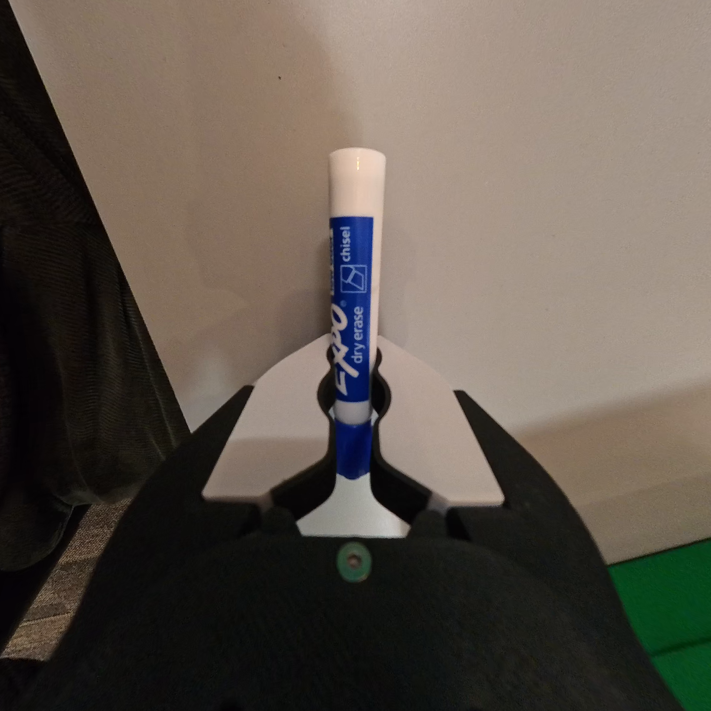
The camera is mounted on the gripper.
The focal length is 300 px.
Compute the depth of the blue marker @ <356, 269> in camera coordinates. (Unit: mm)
98 millimeters, roughly.
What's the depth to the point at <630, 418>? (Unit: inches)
Depth: 7.0 inches.
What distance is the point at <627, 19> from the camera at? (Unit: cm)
The depth is 11.5 centimeters.
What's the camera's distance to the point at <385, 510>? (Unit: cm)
I'd estimate 18.5 centimeters.
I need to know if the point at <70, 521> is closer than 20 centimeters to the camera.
no
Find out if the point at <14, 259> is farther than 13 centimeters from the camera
yes
